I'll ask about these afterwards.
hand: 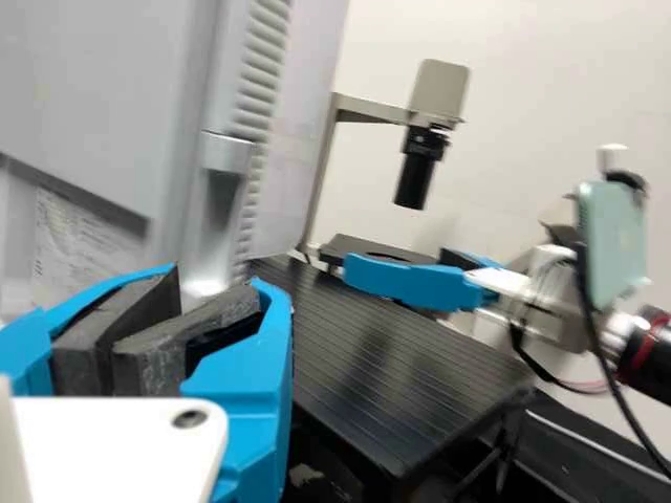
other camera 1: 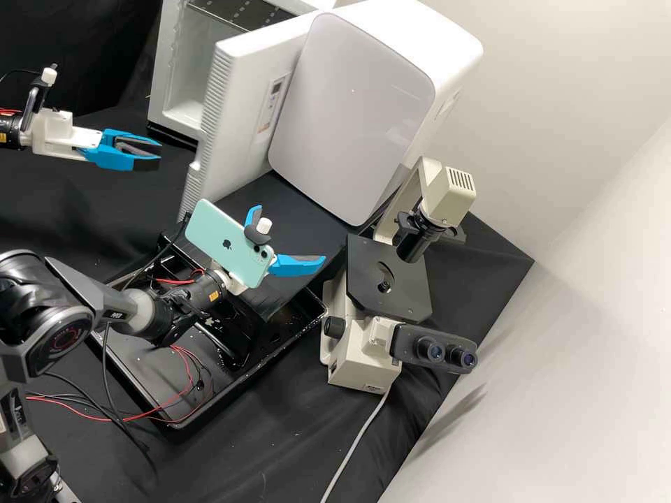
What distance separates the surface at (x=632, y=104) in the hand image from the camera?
Depth: 62.0 cm.
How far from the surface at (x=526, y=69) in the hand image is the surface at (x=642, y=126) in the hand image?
About 17.8 cm apart.
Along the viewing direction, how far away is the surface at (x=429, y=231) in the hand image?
About 82.1 cm from the camera.
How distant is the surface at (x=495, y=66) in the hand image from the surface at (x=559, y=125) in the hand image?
Looks like 13.4 cm.
